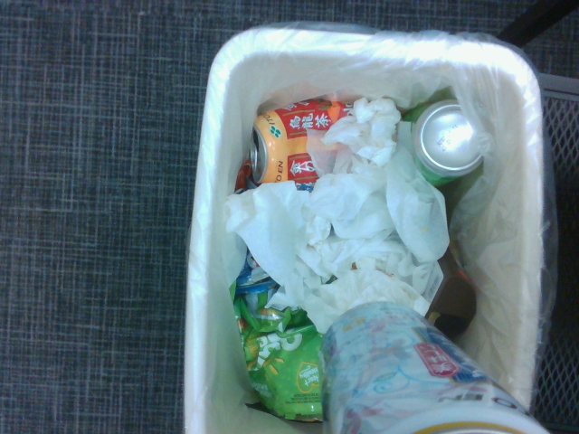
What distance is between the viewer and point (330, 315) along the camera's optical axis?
0.442 metres

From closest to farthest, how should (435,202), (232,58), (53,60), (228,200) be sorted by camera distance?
1. (232,58)
2. (228,200)
3. (435,202)
4. (53,60)

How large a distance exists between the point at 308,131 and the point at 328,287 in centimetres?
13.3

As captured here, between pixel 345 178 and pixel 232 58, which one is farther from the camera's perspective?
pixel 345 178

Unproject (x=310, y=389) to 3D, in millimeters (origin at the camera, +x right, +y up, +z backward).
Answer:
(16, -147, -456)

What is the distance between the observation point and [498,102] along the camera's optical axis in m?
0.384

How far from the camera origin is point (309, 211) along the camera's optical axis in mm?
447

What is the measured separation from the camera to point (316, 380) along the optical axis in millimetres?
457

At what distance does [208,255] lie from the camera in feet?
1.193

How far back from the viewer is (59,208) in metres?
0.534

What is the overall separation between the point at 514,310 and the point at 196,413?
0.725 feet

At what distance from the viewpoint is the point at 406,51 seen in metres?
0.375

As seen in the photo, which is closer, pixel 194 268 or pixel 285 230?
pixel 194 268

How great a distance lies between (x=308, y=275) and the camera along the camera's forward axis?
0.449m

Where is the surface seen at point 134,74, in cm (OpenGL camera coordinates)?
(-15.0, 13.1, -52.8)

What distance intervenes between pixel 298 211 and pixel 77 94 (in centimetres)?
25.5

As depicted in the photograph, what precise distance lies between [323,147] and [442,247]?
12.8 cm

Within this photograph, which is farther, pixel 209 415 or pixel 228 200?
pixel 228 200

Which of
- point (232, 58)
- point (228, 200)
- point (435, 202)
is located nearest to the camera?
point (232, 58)

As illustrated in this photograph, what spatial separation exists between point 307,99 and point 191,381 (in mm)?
246

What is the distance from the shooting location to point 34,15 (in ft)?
1.730

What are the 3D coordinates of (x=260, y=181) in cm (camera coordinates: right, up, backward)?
(-2.6, 2.5, -45.7)

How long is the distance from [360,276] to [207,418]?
0.165 metres
